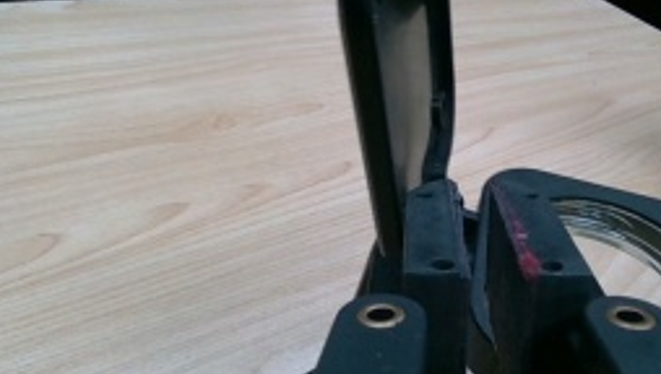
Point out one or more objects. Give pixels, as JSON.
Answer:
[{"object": "raised lid", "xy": [391, 53]}]

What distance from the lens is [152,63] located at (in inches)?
14.22

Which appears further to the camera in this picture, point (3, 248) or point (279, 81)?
point (279, 81)

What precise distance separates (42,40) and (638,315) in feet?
1.262

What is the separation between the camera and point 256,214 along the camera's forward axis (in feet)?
0.865

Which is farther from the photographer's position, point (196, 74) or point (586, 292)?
point (196, 74)

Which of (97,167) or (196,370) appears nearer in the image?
(196,370)

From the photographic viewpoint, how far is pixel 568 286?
0.071 metres

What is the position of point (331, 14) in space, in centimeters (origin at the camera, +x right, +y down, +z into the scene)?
(0.3, -13.4, 44.4)

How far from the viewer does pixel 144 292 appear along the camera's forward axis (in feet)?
0.745

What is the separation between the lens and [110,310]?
219 mm

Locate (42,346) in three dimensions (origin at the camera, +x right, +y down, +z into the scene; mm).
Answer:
(-96, 55, 207)

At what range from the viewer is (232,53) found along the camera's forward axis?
380 millimetres

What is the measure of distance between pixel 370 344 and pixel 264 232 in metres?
0.193

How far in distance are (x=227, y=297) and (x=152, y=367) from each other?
0.037 meters

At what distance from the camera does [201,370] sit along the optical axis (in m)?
0.201

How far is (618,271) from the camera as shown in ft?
0.809

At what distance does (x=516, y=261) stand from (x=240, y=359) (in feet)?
0.489
